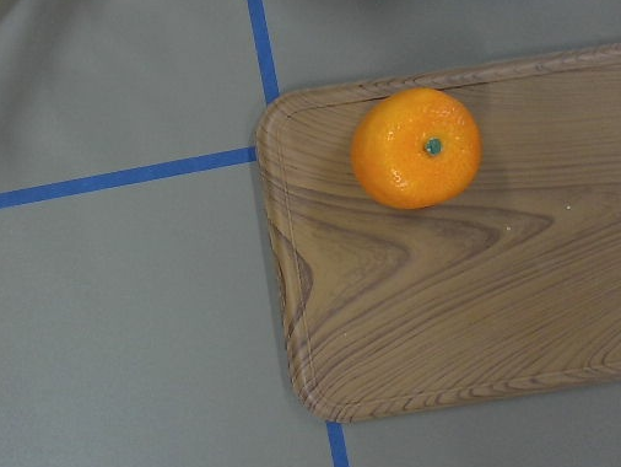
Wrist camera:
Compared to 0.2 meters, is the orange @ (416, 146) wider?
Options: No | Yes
No
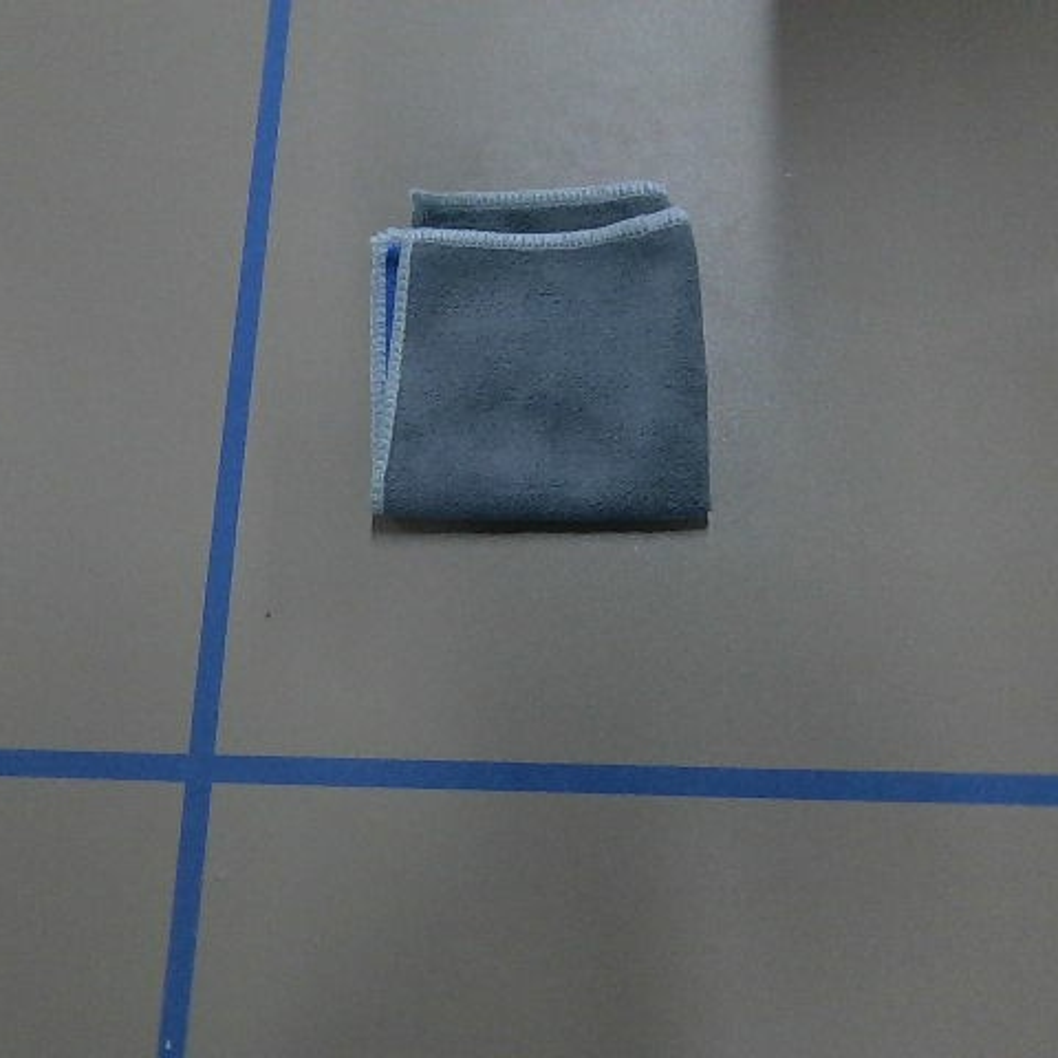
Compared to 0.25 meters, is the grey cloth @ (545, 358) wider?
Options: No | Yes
No
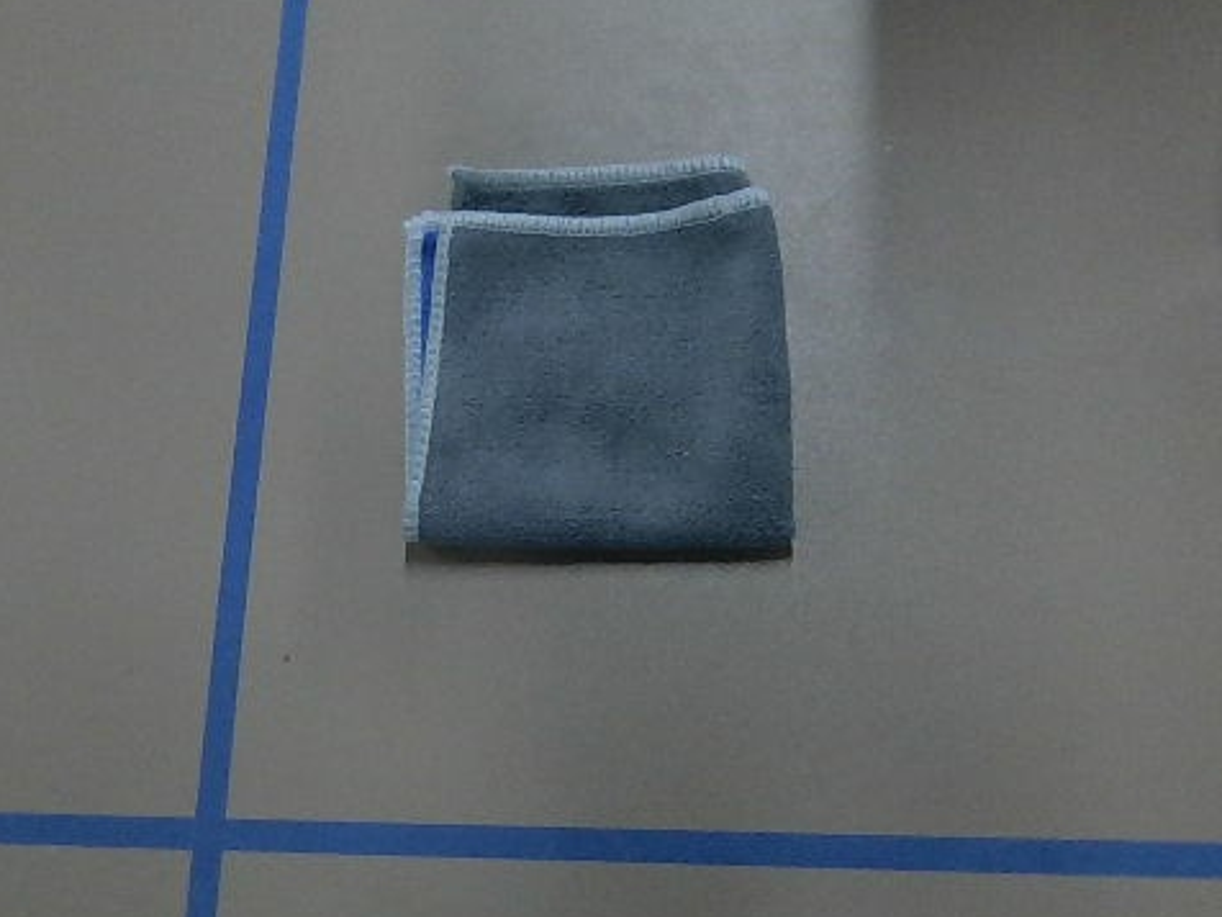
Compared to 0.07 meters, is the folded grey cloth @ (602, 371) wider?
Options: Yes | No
Yes
